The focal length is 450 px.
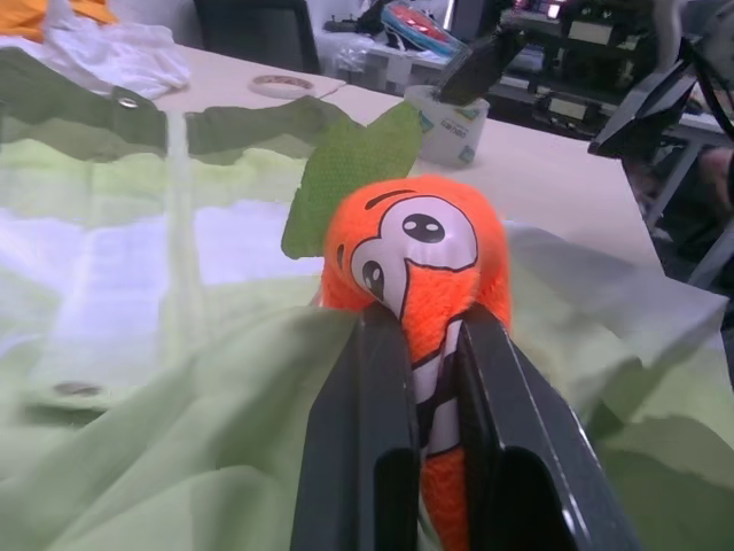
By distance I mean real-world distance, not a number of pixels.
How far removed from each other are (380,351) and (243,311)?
0.507ft

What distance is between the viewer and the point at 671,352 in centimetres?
21.8

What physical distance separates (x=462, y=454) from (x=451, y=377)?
0.01 meters

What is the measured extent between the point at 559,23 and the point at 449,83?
0.06 metres

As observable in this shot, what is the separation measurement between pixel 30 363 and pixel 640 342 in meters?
0.26

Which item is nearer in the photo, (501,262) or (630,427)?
(501,262)

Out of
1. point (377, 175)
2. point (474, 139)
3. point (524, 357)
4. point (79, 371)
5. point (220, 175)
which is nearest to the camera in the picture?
point (524, 357)

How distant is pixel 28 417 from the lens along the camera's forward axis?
5.38 inches

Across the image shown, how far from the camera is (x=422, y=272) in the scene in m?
0.08

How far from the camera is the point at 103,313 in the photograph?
0.627ft

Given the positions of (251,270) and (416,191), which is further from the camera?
(251,270)

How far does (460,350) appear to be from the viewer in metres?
0.07

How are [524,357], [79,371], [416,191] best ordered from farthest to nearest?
[79,371], [416,191], [524,357]

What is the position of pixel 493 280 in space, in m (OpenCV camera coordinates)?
(0.027, 0.000, 0.094)

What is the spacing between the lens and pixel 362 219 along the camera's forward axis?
0.09 metres

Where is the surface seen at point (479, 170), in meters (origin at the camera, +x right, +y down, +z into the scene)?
(0.108, -0.103, 0.429)

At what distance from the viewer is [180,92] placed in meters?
0.48

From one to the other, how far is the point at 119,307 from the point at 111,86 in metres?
0.31

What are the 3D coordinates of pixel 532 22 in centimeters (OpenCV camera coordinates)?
(8.5, -13.0, 22.7)

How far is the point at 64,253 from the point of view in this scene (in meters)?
0.22

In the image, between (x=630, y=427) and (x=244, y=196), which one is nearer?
(x=630, y=427)

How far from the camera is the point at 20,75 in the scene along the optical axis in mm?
369

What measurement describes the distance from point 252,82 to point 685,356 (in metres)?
0.54
